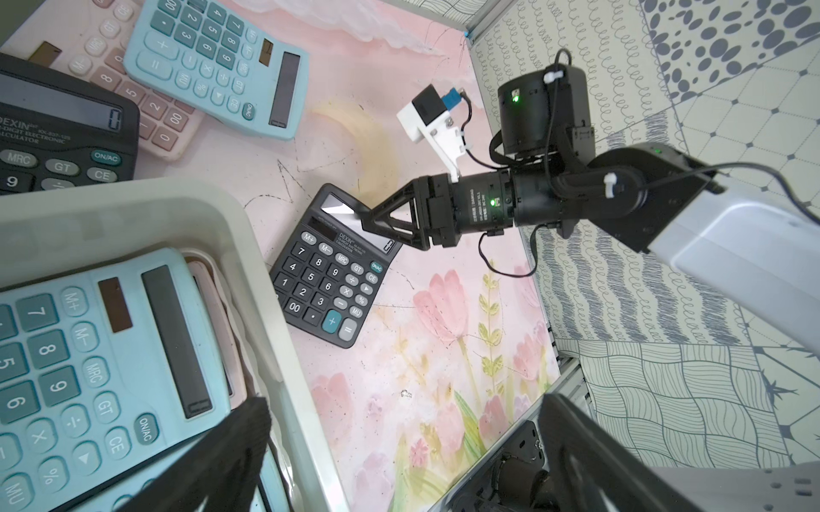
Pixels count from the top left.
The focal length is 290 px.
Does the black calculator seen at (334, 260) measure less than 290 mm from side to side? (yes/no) yes
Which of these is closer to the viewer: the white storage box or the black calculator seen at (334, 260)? the white storage box
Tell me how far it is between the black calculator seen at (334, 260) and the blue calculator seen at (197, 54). 232 mm
